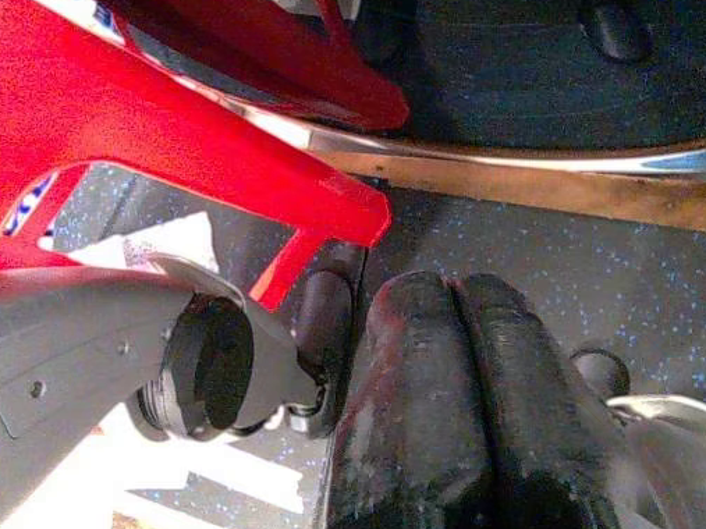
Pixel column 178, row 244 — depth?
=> 27.8 in or so.
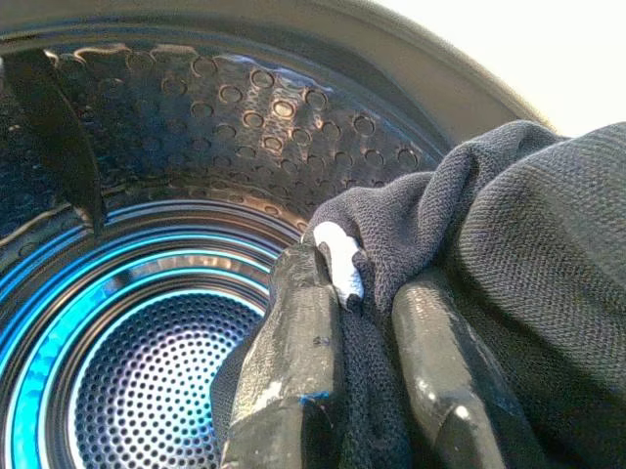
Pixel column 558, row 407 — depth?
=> 3.1 in or so.
